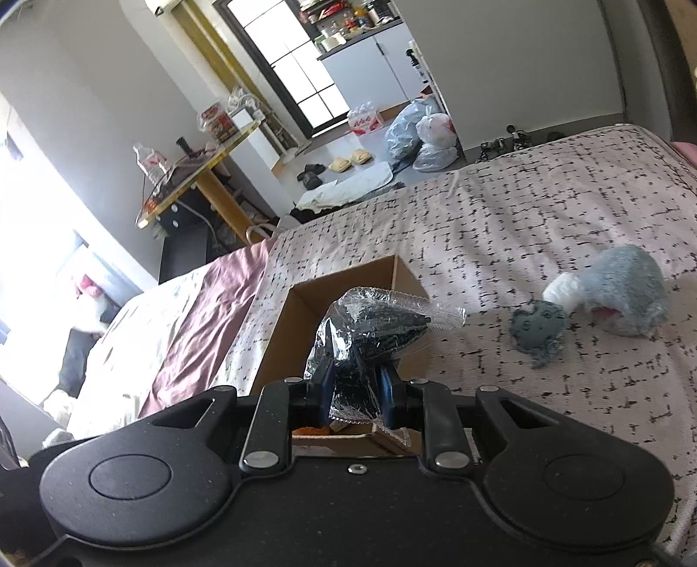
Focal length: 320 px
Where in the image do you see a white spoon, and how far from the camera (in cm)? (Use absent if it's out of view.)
absent
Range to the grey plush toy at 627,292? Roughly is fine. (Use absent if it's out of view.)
About 20cm from the camera.
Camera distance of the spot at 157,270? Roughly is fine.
About 149cm from the camera.
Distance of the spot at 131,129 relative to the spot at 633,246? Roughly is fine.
approx 205cm
